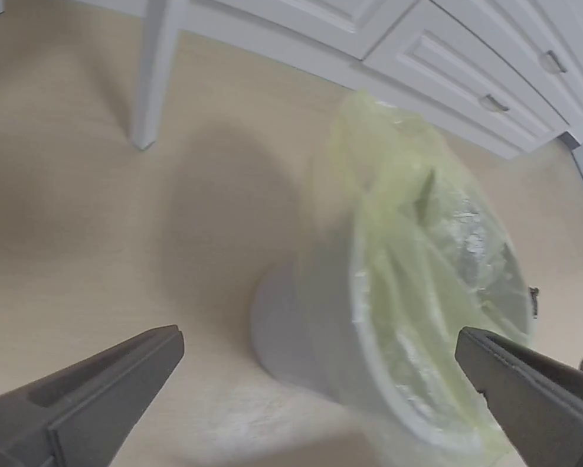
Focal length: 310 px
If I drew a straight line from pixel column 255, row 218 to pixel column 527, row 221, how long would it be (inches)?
Approximately 37.4 in.
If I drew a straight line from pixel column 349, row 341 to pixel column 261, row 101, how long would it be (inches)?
Approximately 17.5 in.
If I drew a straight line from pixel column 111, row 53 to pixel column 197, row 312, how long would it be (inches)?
Approximately 15.7 in.
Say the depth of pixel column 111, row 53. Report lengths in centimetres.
Approximately 38.5 cm.
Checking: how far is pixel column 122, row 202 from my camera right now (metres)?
Approximately 0.345 m.
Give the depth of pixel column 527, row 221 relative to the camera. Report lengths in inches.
Approximately 33.9 in.
